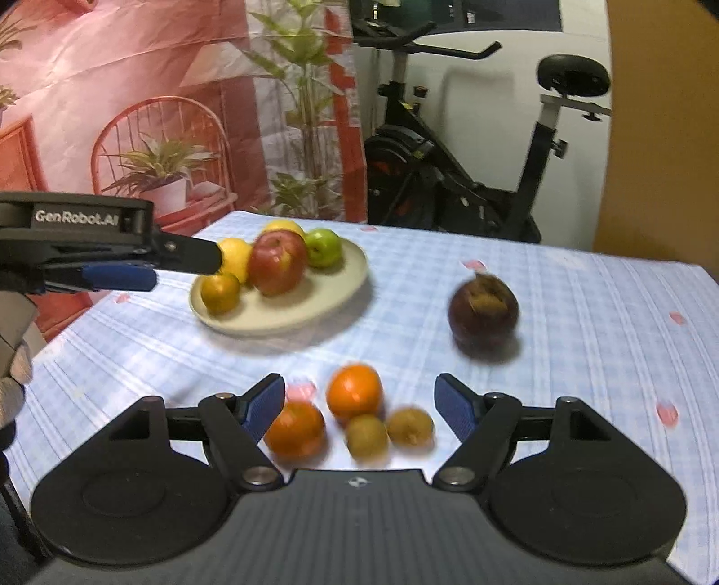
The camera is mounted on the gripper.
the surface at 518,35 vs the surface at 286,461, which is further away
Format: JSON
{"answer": "surface at 518,35"}
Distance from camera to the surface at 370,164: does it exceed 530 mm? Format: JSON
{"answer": true}
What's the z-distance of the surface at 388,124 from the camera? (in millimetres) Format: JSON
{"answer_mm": 1139}
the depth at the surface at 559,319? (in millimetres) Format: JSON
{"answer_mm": 276}
